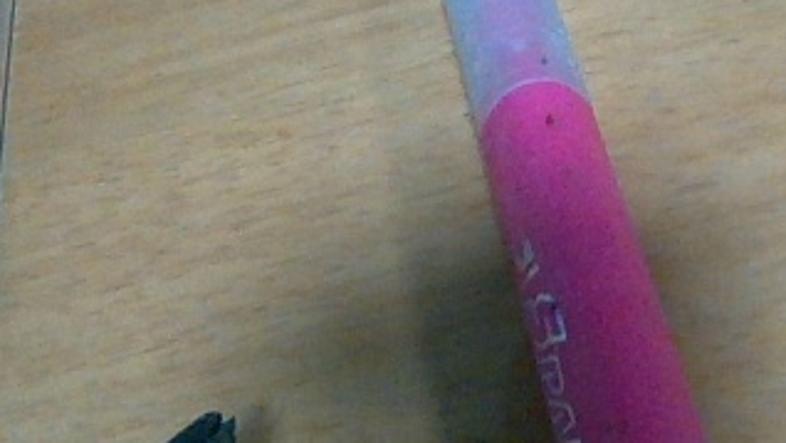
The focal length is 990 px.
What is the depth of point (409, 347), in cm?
11.6
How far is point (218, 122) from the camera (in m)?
0.137
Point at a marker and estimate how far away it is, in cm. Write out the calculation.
Position in the image: (604, 397)
Endpoints: (548, 403), (680, 360)
Apparent size = √((680 - 548)² + (403 - 360)²) = 139 px
Physical size ≈ 1.3 cm
Depth = focal length · physical size / apparent size = 990 · 1.3 / 139 = 9.3 cm
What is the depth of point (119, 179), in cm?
13.4
